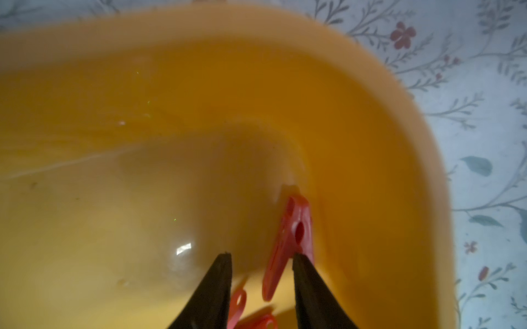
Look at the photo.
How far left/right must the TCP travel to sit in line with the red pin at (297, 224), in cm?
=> right: 1.9 centimeters
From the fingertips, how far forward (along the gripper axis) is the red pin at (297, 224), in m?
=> 0.012 meters
